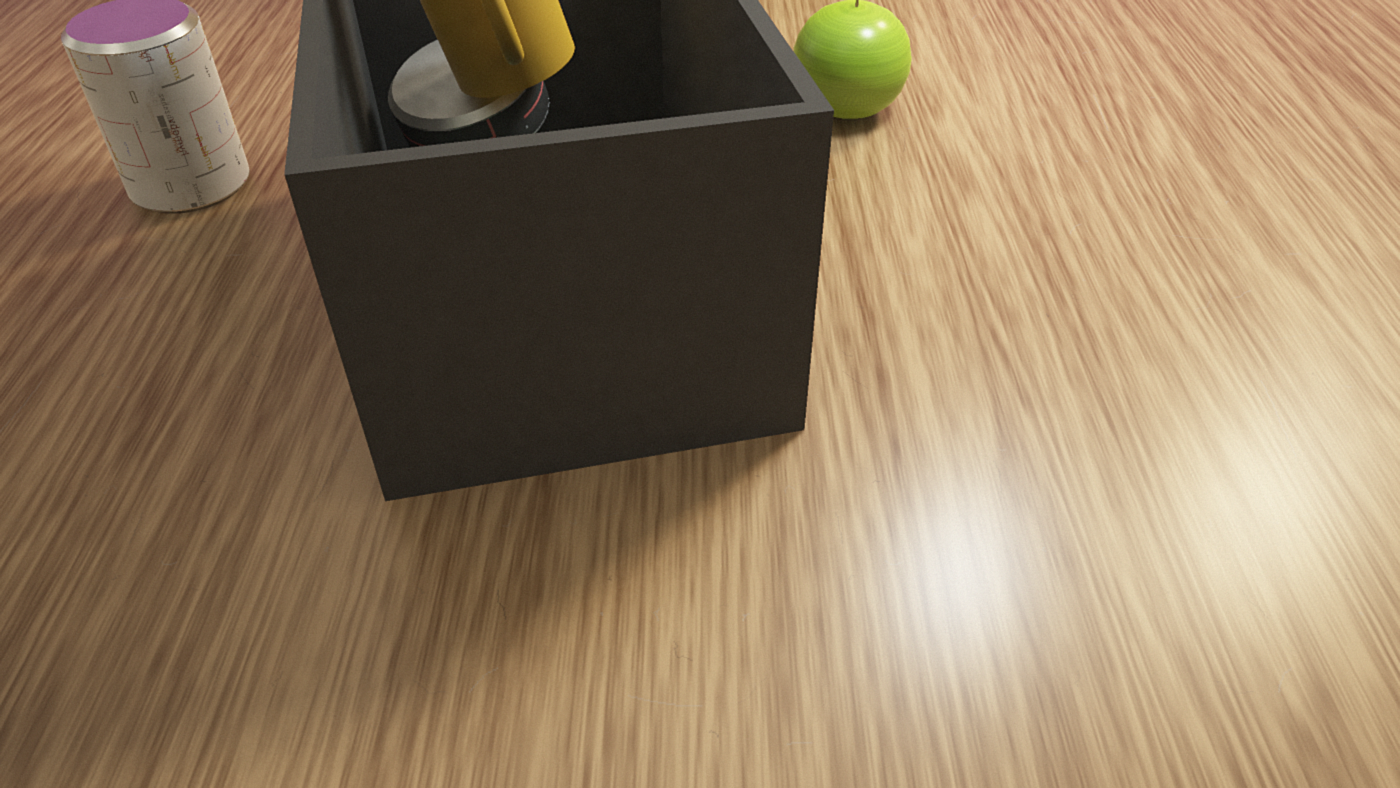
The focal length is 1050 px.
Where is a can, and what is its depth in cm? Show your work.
Position in the image: (158, 103)
Edge pixels: (98, 124), (220, 84)
Size in pixels = √((220 - 98)² + (124 - 84)²) = 128 px
Actual size ≈ 7.2 cm
Distance from the camera = focal length · actual size / size in pixels = 1050 · 7.2 / 128 = 59.1 cm
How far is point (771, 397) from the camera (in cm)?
49.1
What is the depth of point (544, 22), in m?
0.529
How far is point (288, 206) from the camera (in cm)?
66.0
